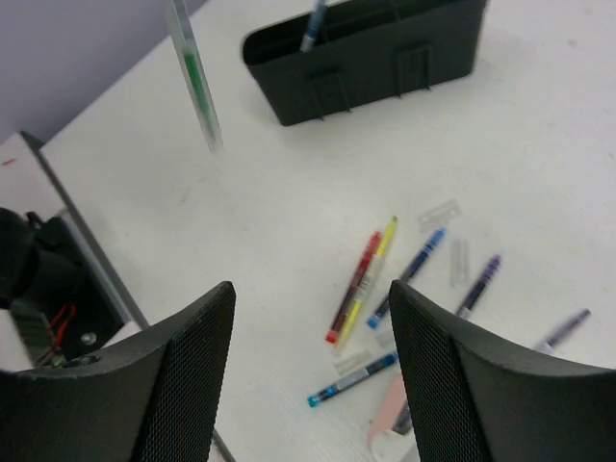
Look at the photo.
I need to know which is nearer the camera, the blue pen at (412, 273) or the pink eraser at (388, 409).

pink eraser

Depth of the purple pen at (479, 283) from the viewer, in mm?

334

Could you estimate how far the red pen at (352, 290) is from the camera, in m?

0.360

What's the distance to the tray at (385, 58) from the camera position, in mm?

377

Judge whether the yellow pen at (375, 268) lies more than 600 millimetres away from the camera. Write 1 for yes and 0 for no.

0

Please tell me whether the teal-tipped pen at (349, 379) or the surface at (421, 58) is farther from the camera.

surface at (421, 58)

